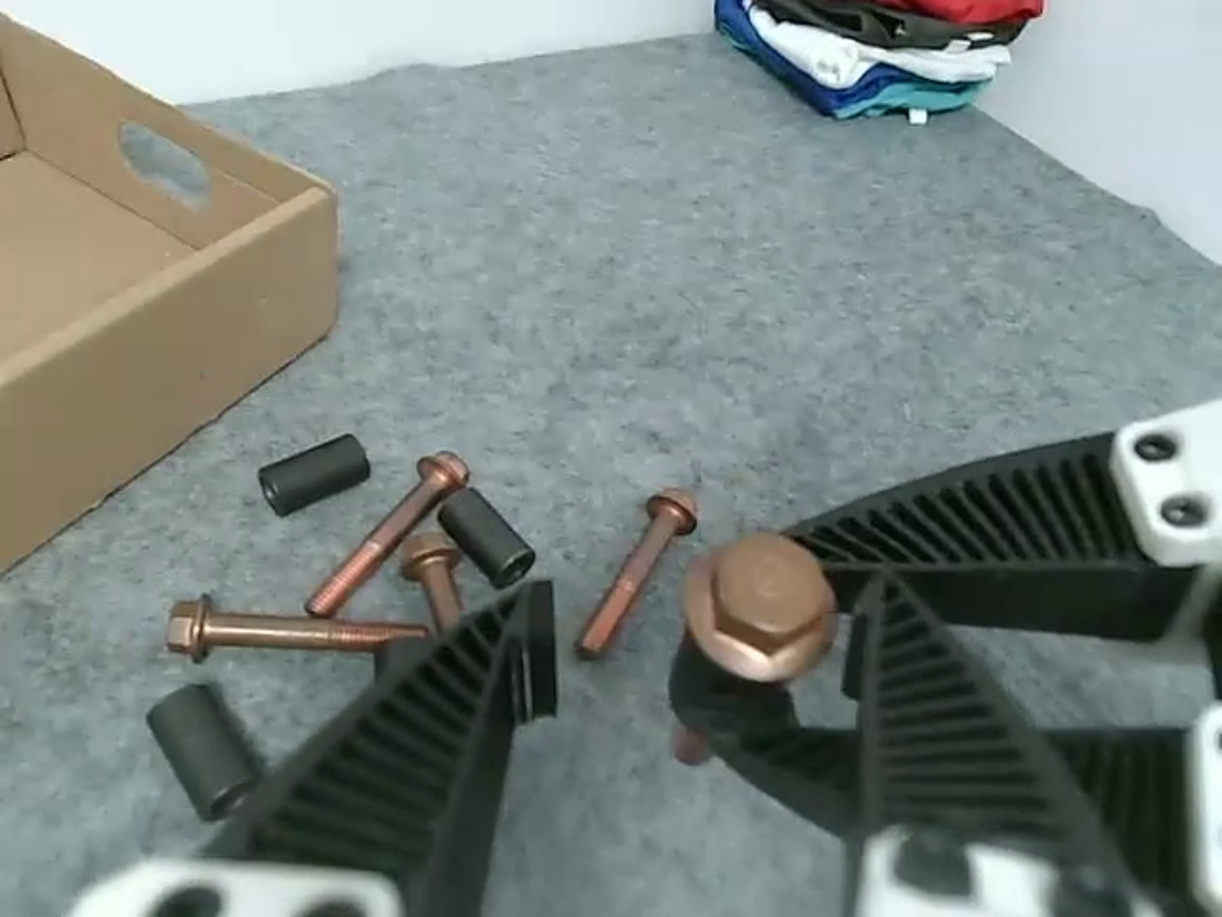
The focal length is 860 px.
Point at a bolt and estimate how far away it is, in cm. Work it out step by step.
Location: (443, 472)
Edge pixels: (306, 607), (458, 457)
Apparent size = √((458 - 306)² + (607 - 457)²) = 214 px
Physical size ≈ 7.3 cm
Depth = focal length × physical size / apparent size = 860 × 7.3 / 214 = 29.3 cm
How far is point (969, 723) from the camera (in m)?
0.09
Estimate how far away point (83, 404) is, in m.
0.25
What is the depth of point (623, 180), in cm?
49.0
